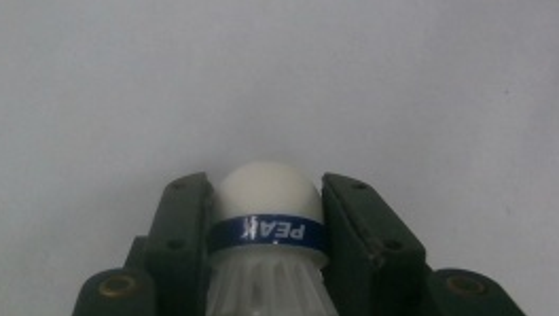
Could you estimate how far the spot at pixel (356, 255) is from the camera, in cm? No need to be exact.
8 cm.
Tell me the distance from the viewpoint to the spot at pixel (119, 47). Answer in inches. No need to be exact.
5 in.
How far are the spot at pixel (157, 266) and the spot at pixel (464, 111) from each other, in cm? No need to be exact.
11 cm.
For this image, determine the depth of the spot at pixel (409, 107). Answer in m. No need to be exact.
0.14 m.
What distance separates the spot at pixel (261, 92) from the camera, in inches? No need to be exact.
5 in.
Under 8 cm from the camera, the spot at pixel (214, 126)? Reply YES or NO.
NO.
